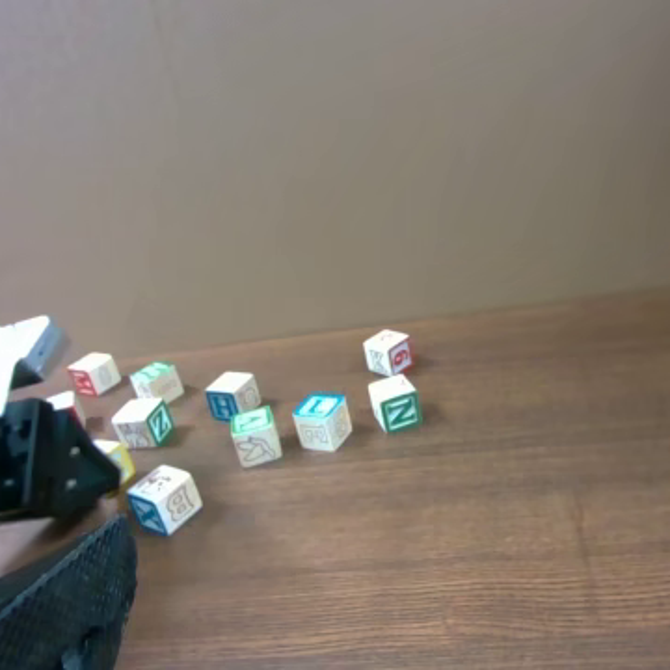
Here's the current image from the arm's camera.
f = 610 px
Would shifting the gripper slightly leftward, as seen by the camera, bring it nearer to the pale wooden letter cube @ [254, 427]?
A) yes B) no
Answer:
A
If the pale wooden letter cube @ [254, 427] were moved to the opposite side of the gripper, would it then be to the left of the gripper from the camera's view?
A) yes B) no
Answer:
B
